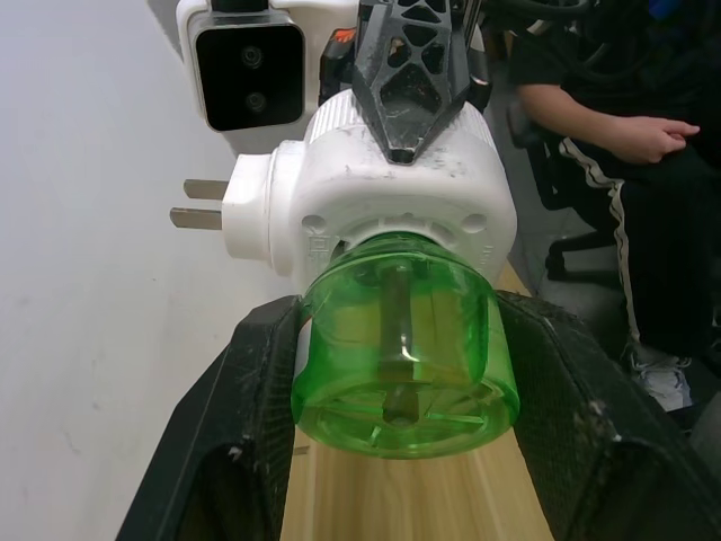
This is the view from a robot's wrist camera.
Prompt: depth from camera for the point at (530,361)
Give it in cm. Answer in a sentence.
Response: The camera sees the point at (530,361) at a depth of 7.6 centimetres.

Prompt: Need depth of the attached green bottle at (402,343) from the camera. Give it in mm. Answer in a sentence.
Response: The distance from the camera to the attached green bottle at (402,343) is 69 millimetres.

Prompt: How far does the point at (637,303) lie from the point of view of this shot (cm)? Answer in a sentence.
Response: Measured from the camera, the point at (637,303) is 92.5 centimetres away.

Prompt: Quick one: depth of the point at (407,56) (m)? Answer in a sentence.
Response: The distance from the camera to the point at (407,56) is 0.100 metres.

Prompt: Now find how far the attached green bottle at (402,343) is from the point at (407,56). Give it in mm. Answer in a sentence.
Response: The distance from the point at (407,56) to the attached green bottle at (402,343) is 67 millimetres.

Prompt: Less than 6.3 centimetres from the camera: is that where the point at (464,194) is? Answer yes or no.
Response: no

